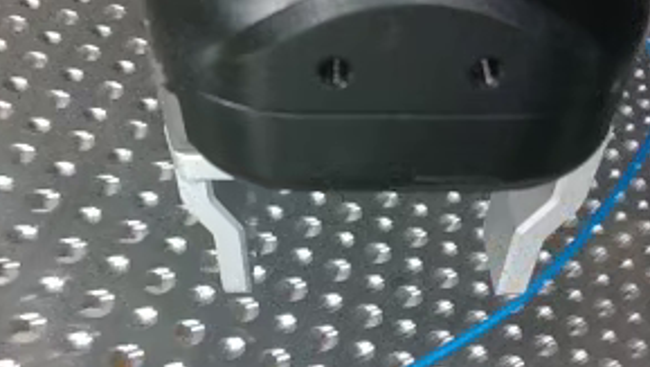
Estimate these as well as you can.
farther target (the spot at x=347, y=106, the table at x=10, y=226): The table at x=10, y=226.
